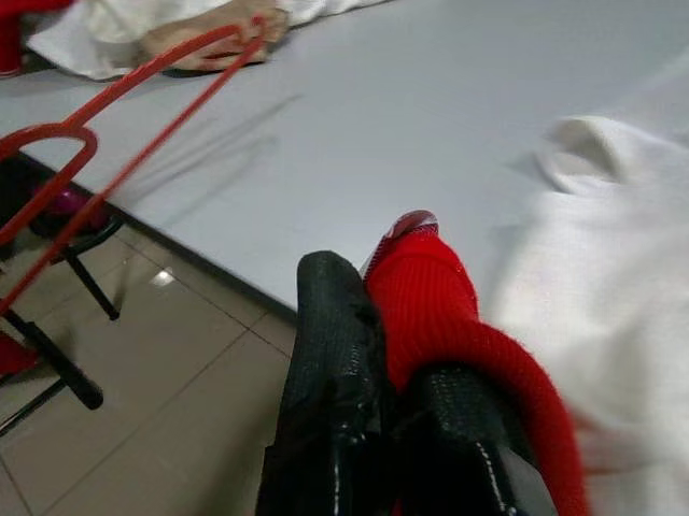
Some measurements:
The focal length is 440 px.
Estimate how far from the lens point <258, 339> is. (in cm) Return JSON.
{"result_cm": 99.9}

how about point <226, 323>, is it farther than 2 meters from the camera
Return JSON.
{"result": false}

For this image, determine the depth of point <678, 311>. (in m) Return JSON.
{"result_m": 0.148}

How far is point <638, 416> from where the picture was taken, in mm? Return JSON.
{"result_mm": 127}

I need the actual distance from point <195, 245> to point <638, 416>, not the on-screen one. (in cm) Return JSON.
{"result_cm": 20.2}

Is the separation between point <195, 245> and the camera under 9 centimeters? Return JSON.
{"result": false}

